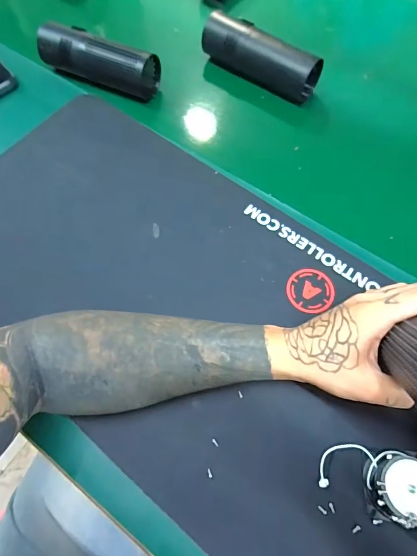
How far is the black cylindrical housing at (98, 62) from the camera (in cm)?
50.8
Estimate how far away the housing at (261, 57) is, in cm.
50.0
